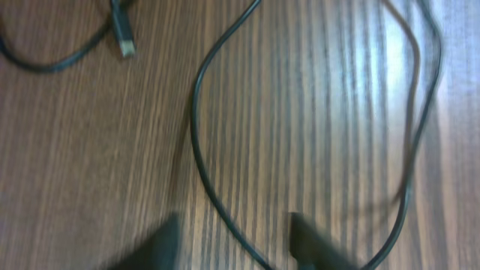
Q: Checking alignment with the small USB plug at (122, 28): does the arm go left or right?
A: left
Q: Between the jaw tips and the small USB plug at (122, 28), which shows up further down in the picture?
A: the jaw tips
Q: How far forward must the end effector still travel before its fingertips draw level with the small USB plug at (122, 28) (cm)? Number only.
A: 7.9
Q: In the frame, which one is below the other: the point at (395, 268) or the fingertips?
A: the point at (395, 268)
